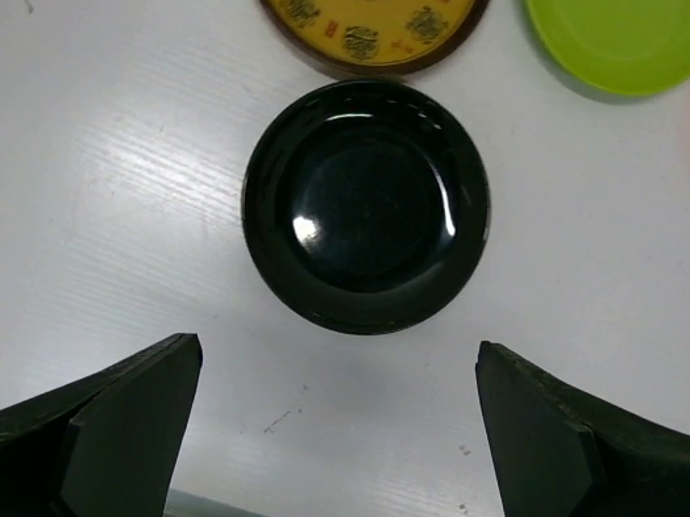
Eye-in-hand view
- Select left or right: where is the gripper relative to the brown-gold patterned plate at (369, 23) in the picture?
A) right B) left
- B)
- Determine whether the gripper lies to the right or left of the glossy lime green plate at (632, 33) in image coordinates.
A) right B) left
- B)
